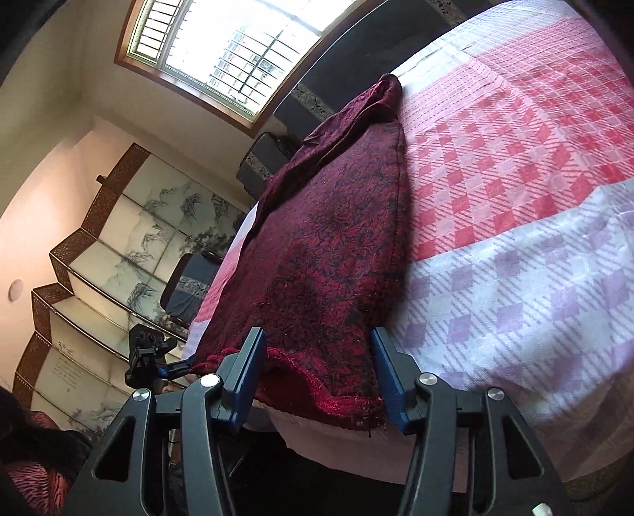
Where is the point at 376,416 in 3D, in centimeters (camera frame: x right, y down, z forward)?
(2.9, 7.2, 10.1)

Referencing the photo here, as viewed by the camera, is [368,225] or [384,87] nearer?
[368,225]

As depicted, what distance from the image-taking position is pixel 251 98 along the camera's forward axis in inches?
65.27

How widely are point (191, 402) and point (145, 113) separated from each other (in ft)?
8.97

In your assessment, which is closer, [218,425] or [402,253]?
[218,425]

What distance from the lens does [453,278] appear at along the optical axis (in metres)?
0.12

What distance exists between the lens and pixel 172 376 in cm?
37.6

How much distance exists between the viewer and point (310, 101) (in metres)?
1.25

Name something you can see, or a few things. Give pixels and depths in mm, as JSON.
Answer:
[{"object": "dark chair", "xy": [190, 286], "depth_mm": 1686}, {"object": "checked cloth", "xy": [515, 198], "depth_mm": 101}, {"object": "painted folding screen", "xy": [118, 254], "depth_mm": 1702}]

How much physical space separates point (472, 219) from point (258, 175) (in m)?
1.96

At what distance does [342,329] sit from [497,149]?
0.546 feet

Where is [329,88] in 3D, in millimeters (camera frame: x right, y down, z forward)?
(72, -1056, 1138)

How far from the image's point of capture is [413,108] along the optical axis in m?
0.25

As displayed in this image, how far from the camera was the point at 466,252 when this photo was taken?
119 mm

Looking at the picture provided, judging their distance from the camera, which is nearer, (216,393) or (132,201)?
(216,393)

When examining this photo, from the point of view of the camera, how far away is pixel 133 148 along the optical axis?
1.71 metres

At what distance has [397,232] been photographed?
0.15 meters

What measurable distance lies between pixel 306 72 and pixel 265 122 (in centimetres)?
60.8
